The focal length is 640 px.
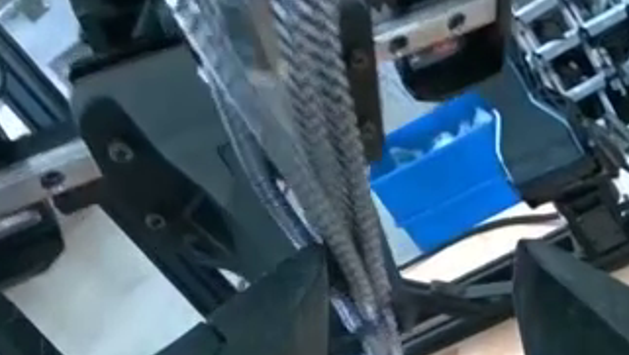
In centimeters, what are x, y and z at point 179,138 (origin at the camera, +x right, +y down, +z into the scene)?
(-3.1, -0.9, 15.1)

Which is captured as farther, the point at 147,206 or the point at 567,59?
the point at 567,59

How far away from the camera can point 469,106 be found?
246.1 centimetres

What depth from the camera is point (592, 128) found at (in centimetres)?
54.7

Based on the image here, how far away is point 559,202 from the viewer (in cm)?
55.7

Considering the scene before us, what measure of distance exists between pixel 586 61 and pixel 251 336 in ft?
7.086

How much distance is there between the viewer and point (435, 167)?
2.191 m

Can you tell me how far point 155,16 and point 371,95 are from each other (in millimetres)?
61

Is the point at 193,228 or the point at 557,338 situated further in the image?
the point at 193,228

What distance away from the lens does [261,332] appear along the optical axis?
7.2 cm

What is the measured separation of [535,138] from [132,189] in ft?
1.383

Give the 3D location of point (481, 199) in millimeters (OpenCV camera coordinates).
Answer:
(582, 74, 2180)

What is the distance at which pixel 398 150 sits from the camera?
2.596m

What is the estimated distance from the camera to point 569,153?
1.685 ft

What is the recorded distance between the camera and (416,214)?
2270 millimetres

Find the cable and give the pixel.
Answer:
(287, 95)

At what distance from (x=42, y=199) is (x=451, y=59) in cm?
13.2

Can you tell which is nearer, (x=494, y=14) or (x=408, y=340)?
(x=494, y=14)
